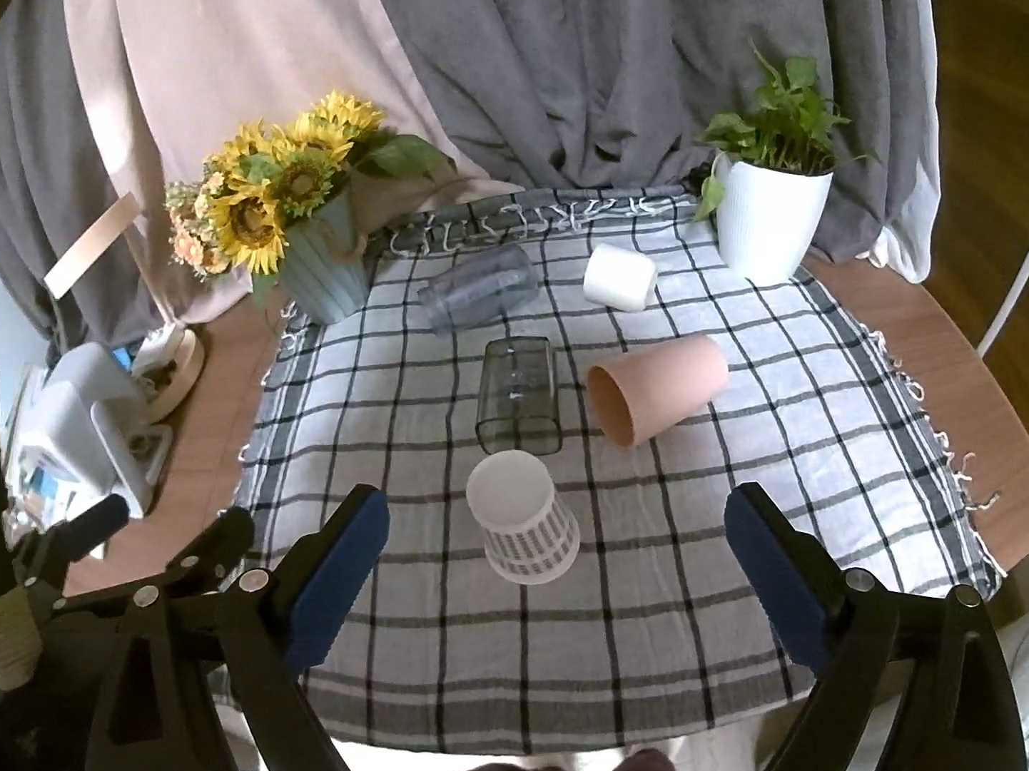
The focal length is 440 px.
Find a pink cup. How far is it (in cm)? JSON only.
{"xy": [646, 391], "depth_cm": 32.2}
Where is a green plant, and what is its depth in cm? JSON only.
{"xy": [789, 133], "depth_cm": 38.6}
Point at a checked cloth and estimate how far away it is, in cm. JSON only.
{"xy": [650, 642], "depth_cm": 25.3}
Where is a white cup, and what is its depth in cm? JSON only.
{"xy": [531, 529], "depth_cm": 24.1}
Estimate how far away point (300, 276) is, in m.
0.44
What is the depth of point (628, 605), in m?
0.27
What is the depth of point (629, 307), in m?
0.46
